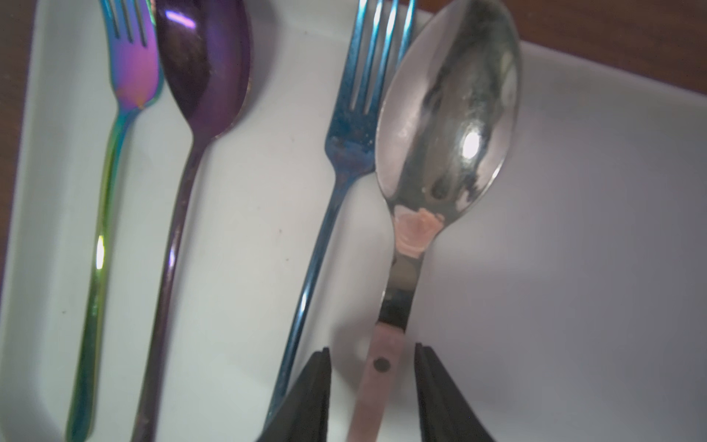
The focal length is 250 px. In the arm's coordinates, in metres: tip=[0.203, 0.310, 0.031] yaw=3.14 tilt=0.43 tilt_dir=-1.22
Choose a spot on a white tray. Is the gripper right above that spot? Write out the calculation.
White tray: at (573, 229)
Going straight down, the gripper lands at: (364, 363)
Error right in the image ~ 0.075 m
Error up in the image ~ 0.049 m
Image right, in the arm's axes = (cos(yaw), sin(yaw)) = (cos(3.14), sin(3.14)) = (-1.000, 0.002)
Image up, in the arm's axes = (-sin(yaw), cos(yaw)) = (-0.002, -1.000)
Move = error right * image right + error up * image up = 0.075 * (-1.000, 0.002) + 0.049 * (-0.002, -1.000) = (-0.075, -0.049) m
Goal = tip + move = (0.203, 0.310) + (-0.075, -0.049) = (0.128, 0.261) m
Length of the move = sqrt((-0.075)**2 + (-0.049)**2) = 0.090 m
Lined up (within 0.02 m)? 0.090 >= 0.02, so no
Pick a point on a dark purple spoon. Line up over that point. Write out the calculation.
Dark purple spoon: at (203, 76)
Going straight down, the gripper lands at: (364, 363)
Error right in the image ~ -0.057 m
Error up in the image ~ 0.099 m
Image right, in the arm's axes = (cos(yaw), sin(yaw)) = (cos(3.14), sin(3.14)) = (-1.000, 0.002)
Image up, in the arm's axes = (-sin(yaw), cos(yaw)) = (-0.002, -1.000)
Move = error right * image right + error up * image up = -0.057 * (-1.000, 0.002) + 0.099 * (-0.002, -1.000) = (0.057, -0.099) m
Goal = tip + move = (0.203, 0.310) + (0.057, -0.099) = (0.260, 0.211) m
Length of the move = sqrt(0.057**2 + (-0.099)**2) = 0.114 m
Lined up already (within 0.02 m)? 0.114 >= 0.02, so no
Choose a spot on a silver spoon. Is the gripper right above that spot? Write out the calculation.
Silver spoon: at (448, 126)
Going straight down, the gripper lands at: (364, 363)
Error right in the image ~ 0.028 m
Error up in the image ~ 0.080 m
Image right, in the arm's axes = (cos(yaw), sin(yaw)) = (cos(3.14), sin(3.14)) = (-1.000, 0.002)
Image up, in the arm's axes = (-sin(yaw), cos(yaw)) = (-0.002, -1.000)
Move = error right * image right + error up * image up = 0.028 * (-1.000, 0.002) + 0.080 * (-0.002, -1.000) = (-0.028, -0.080) m
Goal = tip + move = (0.203, 0.310) + (-0.028, -0.080) = (0.175, 0.230) m
Length of the move = sqrt((-0.028)**2 + (-0.080)**2) = 0.085 m
Lined up (within 0.02 m)? 0.085 >= 0.02, so no
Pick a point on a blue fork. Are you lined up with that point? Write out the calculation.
Blue fork: at (356, 126)
Going straight down, the gripper lands at: (364, 363)
Error right in the image ~ -0.003 m
Error up in the image ~ 0.083 m
Image right, in the arm's axes = (cos(yaw), sin(yaw)) = (cos(3.14), sin(3.14)) = (-1.000, 0.002)
Image up, in the arm's axes = (-sin(yaw), cos(yaw)) = (-0.002, -1.000)
Move = error right * image right + error up * image up = -0.003 * (-1.000, 0.002) + 0.083 * (-0.002, -1.000) = (0.003, -0.083) m
Goal = tip + move = (0.203, 0.310) + (0.003, -0.083) = (0.206, 0.227) m
Length of the move = sqrt(0.003**2 + (-0.083)**2) = 0.083 m
Lined up (within 0.02 m)? 0.083 >= 0.02, so no
